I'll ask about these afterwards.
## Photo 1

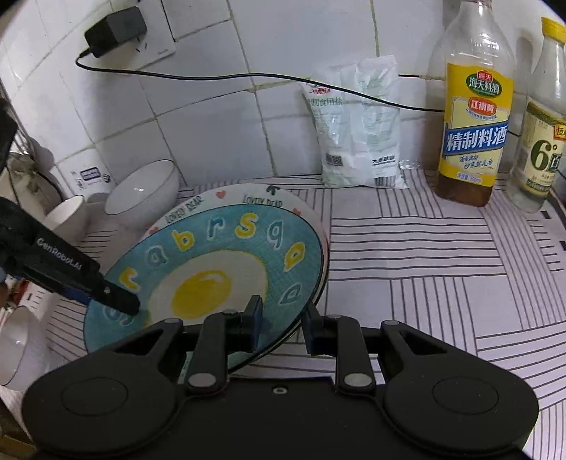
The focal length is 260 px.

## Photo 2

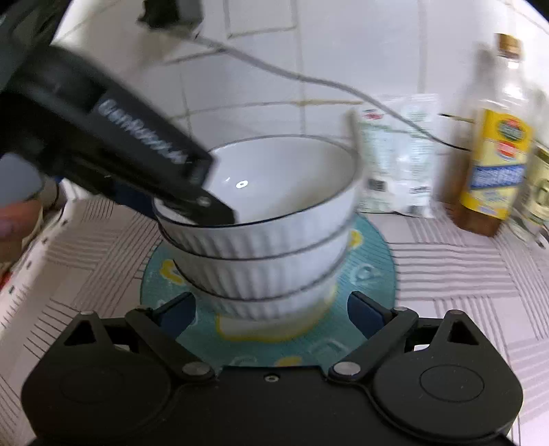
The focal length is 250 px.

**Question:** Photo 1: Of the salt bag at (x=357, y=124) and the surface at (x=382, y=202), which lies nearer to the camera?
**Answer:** salt bag at (x=357, y=124)

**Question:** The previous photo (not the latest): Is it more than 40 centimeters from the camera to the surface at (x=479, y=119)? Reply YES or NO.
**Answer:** NO

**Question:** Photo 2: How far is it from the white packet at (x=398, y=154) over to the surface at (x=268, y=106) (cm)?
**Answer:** 16.7

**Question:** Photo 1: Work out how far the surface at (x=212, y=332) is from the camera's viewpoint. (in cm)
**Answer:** 8.2

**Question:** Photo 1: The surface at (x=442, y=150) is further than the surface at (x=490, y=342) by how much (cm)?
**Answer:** 8.4

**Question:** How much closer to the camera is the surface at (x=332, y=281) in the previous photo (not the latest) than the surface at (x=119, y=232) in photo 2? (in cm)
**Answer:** 9.1

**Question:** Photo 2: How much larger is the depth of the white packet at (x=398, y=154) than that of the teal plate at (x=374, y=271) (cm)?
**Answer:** 5.8

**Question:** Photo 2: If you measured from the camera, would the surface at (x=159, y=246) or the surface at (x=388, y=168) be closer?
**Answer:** surface at (x=159, y=246)

